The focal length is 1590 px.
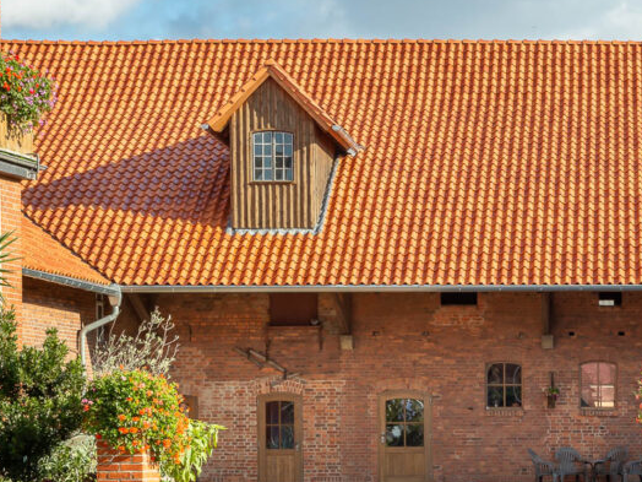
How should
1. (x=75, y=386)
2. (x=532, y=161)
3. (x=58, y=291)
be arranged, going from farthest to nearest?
(x=532, y=161) > (x=58, y=291) > (x=75, y=386)

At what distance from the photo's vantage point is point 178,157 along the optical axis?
2909cm

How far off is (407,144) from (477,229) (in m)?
2.99

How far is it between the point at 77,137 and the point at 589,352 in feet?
33.6

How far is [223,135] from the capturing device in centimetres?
2845

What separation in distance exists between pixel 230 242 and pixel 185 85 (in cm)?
509

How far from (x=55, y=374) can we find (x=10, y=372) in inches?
19.7

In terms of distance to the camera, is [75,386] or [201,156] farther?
[201,156]

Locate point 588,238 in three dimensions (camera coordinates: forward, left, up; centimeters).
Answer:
(2670, -451, 4)

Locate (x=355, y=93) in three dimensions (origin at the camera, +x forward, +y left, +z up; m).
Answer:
(30.81, -0.68, 2.85)

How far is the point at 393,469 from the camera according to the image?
90.1ft

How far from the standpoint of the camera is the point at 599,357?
89.3 ft

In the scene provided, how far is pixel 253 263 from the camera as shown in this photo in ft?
87.6

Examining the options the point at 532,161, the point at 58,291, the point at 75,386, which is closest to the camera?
the point at 75,386

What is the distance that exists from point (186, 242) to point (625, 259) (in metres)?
7.39

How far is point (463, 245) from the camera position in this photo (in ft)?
87.4

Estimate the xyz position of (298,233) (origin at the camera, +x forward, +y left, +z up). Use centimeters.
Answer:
(2742, 39, 13)

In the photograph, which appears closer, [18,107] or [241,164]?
[18,107]

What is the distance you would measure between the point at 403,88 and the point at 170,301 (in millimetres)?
6655

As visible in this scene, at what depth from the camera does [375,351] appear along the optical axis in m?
27.4

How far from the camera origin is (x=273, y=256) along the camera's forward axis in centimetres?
2680

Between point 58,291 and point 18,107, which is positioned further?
point 58,291

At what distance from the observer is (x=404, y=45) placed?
1265 inches
